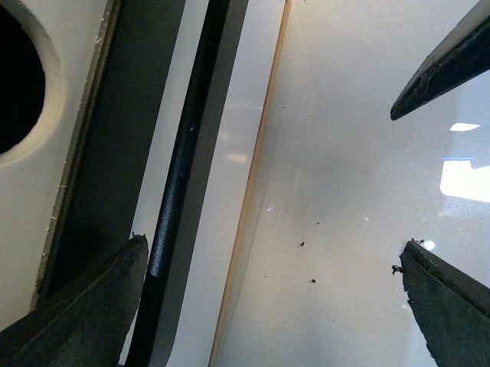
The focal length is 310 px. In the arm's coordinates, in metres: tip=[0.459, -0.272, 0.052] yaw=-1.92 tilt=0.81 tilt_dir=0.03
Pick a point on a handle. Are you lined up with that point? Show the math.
Handle: at (180, 169)
Going straight down, the gripper lands at: (320, 254)
Offset right in the picture ≈ -0.018 m
Offset up in the picture ≈ 0.022 m
Picture right, in the arm's axes = (cos(yaw), sin(yaw)) = (cos(-1.92), sin(-1.92)) = (-0.342, -0.940)
Picture up, in the arm's axes = (-sin(yaw), cos(yaw)) = (0.940, -0.342)
Move = offset right × picture right + offset up × picture up = -0.018 × (-0.342, -0.940) + 0.022 × (0.940, -0.342) = (0.027, 0.009) m
Target = tip + move = (0.459, -0.272) + (0.027, 0.009) = (0.486, -0.263) m
Length of the move = √(0.027² + 0.009²) = 0.028 m
Lined up (within 0.02 m)? 0.028 ≥ 0.02, so no
